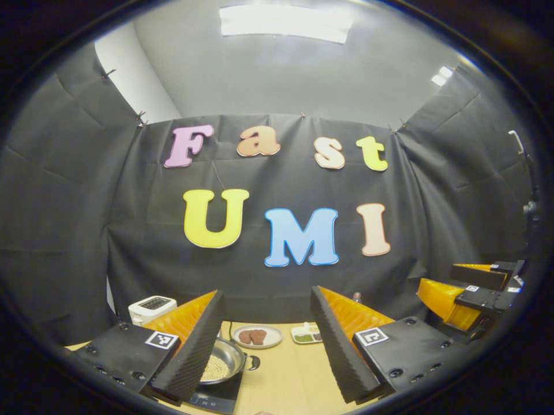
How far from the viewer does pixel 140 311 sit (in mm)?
429

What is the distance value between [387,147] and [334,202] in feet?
2.190

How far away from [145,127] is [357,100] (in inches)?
96.83

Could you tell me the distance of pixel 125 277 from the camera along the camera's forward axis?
0.745 meters

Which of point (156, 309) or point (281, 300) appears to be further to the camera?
point (281, 300)

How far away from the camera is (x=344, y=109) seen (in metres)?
2.123

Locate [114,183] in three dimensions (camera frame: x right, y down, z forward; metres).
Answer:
(-1.036, -0.186, 0.835)

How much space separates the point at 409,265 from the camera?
720 mm

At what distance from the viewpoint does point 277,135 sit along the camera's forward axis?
3.597 feet

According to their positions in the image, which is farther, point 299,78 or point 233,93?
point 233,93

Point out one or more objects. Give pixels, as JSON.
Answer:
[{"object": "pot", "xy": [228, 358]}, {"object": "cooktop", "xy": [217, 395]}]

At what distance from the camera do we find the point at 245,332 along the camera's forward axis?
643 mm

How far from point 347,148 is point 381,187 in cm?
35.2

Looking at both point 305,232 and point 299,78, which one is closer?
point 305,232

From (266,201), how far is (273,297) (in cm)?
56.3

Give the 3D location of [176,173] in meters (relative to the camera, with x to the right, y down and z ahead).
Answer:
(-0.598, -0.238, 0.976)

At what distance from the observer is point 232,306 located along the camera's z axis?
785mm

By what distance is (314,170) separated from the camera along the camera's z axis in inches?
40.44
